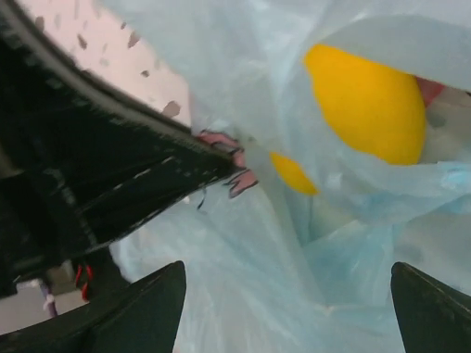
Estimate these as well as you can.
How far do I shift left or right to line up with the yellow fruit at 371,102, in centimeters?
right: 3.5 cm
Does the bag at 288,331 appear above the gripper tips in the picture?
no
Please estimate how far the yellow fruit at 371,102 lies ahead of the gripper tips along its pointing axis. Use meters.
0.055 m
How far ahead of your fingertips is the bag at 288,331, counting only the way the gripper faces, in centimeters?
2.8 cm
